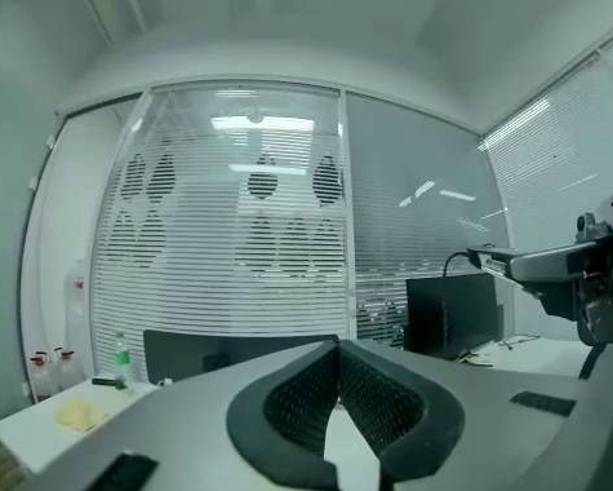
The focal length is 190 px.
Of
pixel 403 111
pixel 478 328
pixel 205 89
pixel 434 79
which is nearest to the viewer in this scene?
pixel 478 328

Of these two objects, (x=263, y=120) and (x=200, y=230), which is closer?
(x=200, y=230)

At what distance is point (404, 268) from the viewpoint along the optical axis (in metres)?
0.854

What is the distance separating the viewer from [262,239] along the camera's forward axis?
832 millimetres

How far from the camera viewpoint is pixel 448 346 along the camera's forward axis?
62.6cm

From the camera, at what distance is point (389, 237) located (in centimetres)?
87.2

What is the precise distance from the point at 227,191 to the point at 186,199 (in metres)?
0.196

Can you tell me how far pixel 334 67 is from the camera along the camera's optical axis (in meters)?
1.028

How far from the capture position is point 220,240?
81.1 cm

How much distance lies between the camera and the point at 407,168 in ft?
3.139

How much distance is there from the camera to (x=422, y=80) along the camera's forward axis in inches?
45.10

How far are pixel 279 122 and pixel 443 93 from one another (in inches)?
57.24

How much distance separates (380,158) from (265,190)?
0.624 m

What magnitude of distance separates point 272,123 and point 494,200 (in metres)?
1.582

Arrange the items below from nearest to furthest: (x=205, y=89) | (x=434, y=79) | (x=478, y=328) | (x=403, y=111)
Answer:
(x=478, y=328), (x=205, y=89), (x=403, y=111), (x=434, y=79)

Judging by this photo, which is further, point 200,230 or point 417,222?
point 417,222

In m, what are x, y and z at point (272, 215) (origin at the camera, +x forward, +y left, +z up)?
(0.858, 0.149, 0.134)

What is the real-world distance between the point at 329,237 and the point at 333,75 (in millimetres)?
1068

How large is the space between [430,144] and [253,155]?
1.076m

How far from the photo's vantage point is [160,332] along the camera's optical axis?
25.00 inches

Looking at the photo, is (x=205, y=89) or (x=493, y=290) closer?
(x=493, y=290)

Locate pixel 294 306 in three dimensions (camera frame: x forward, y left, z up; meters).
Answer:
(0.785, 0.051, -0.253)

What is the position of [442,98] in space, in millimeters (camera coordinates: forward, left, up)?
(1136, -1068, 1225)
